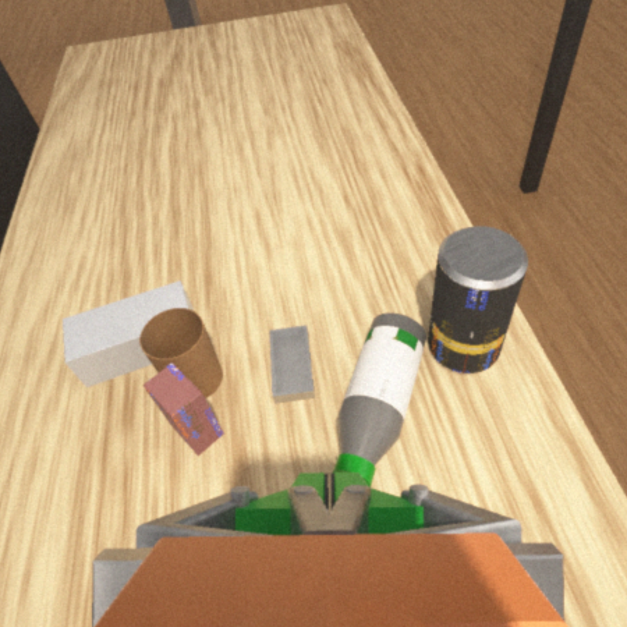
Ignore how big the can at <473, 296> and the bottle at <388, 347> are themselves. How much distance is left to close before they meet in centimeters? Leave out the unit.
0.4
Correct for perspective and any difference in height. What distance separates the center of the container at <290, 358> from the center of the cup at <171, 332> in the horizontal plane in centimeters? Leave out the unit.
8.9
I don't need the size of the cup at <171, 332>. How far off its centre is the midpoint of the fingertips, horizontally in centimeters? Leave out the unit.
24.6
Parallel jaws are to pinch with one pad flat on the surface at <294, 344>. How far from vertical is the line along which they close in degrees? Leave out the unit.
0
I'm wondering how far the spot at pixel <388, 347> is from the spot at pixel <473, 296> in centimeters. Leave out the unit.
8.5
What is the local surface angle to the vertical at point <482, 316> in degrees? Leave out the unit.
0
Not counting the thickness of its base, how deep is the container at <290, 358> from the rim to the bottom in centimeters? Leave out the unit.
1.0
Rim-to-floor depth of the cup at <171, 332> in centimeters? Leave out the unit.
6.8
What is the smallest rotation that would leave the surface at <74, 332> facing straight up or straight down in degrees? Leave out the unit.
0
